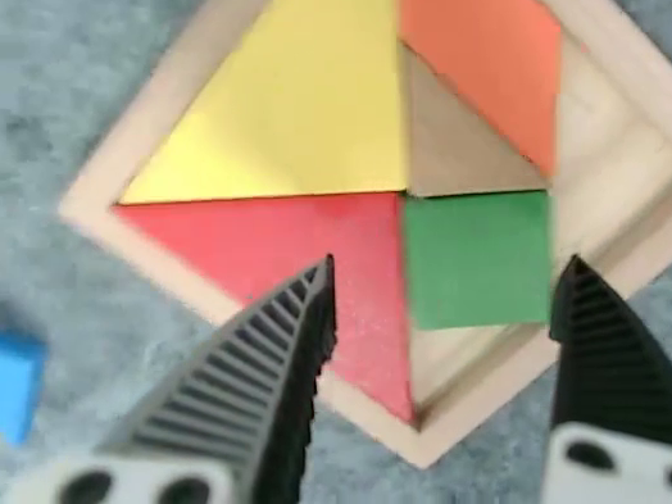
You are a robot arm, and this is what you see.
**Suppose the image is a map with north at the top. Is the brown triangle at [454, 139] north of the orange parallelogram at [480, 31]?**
no

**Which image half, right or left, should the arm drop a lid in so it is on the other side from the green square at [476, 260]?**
left

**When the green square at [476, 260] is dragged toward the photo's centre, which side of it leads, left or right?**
left

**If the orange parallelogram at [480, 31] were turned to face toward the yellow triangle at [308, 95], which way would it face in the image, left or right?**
left

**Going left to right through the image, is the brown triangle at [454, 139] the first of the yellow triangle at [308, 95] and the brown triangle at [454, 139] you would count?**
no

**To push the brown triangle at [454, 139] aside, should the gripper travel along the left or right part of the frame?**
right

